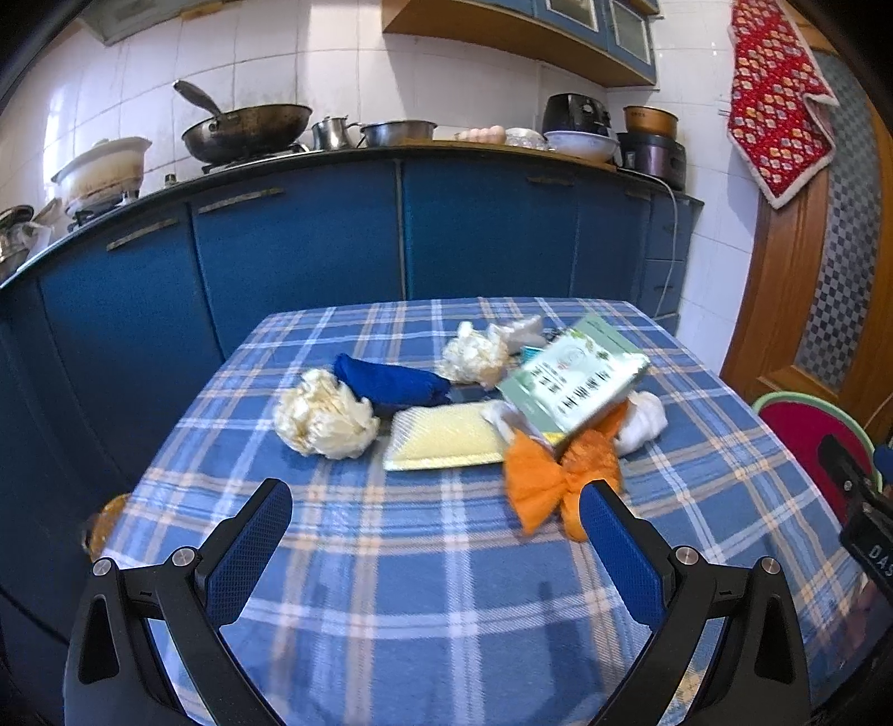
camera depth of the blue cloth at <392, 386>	24 cm.
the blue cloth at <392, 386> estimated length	8 cm.
